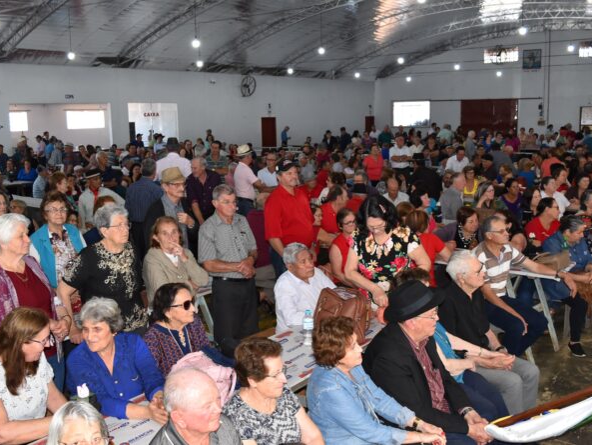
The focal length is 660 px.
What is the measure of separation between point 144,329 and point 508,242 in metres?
3.18

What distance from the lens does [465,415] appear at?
137 inches

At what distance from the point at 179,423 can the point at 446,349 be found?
2004 millimetres

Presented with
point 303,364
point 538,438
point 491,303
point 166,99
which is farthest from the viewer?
point 166,99

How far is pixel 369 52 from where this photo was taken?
79.6 ft

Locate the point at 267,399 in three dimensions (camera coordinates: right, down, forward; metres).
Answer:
(-0.13, 0.77, 2.89)

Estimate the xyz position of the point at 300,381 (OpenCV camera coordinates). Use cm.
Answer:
(3, 85, 354)

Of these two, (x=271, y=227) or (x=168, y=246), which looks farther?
(x=271, y=227)

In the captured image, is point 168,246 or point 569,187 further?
point 569,187

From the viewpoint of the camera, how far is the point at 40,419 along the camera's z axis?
2.97 metres

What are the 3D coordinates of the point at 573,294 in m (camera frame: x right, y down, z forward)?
(2.41, 0.62, 5.73)

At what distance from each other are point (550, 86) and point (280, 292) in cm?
2312

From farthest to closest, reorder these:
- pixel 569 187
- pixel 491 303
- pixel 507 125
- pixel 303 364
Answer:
1. pixel 507 125
2. pixel 569 187
3. pixel 491 303
4. pixel 303 364

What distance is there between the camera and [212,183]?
24.2 feet

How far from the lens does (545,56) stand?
2447 cm

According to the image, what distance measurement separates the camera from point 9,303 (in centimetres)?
351

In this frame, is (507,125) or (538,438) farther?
(507,125)

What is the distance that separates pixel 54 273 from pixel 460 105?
24324 millimetres

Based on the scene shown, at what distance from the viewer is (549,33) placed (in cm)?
2422

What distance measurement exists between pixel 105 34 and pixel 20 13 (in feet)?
9.88

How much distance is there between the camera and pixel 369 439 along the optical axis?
3.06 meters

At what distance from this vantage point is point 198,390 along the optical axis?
2.43 m

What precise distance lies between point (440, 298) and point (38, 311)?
6.56 ft
